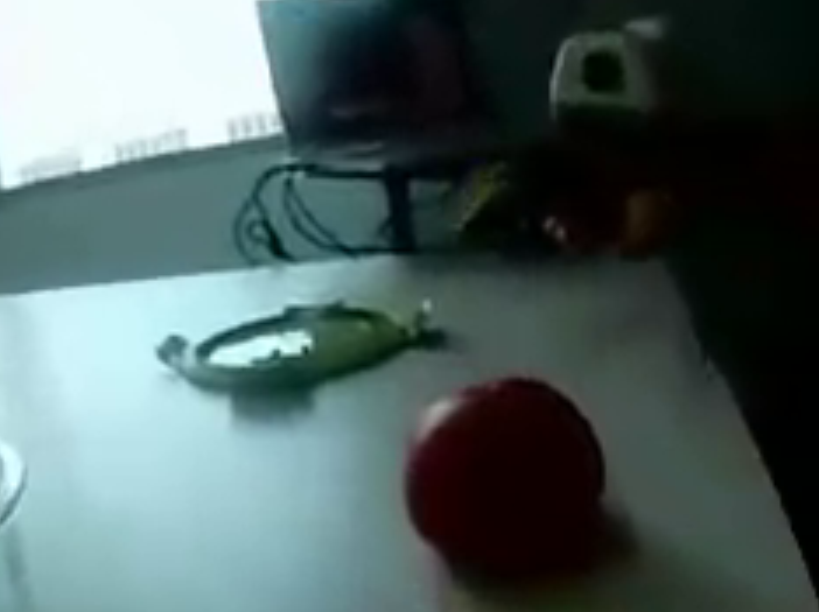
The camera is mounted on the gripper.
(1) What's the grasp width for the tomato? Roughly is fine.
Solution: 6 cm.
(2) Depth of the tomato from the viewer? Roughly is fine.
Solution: 23 cm.
